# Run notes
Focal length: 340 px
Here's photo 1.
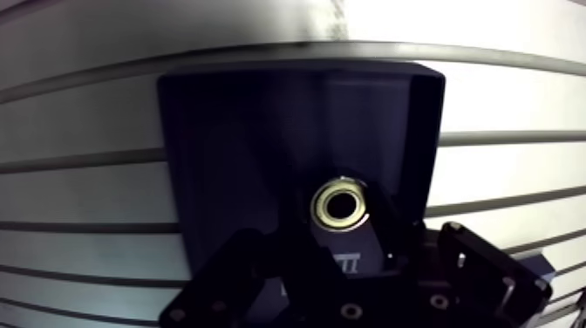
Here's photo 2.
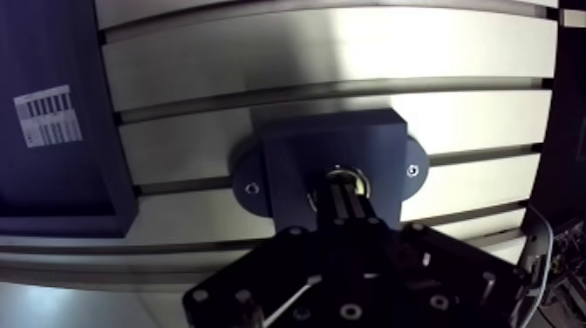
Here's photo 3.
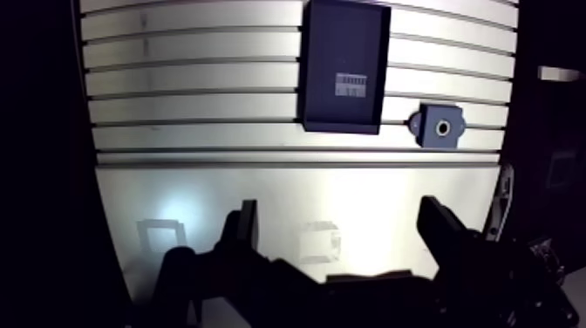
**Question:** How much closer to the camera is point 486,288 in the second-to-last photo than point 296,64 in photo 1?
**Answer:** 5.7cm

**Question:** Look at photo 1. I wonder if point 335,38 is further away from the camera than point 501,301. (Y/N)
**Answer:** Y

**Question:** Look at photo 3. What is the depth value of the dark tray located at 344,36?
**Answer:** 48.9cm

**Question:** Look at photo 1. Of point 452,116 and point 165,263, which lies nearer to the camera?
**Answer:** point 452,116

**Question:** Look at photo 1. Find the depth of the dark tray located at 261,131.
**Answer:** 16.8cm

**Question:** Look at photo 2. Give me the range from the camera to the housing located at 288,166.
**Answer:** 17.0cm

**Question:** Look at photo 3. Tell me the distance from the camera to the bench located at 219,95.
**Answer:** 52.6cm

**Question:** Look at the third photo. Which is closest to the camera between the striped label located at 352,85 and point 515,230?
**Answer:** the striped label located at 352,85

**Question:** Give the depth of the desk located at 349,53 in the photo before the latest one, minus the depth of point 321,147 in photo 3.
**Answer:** -39.9cm

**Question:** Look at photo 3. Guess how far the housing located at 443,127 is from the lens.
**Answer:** 54.2cm

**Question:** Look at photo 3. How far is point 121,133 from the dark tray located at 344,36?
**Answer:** 41.1cm

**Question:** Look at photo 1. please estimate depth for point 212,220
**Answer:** 18.9cm

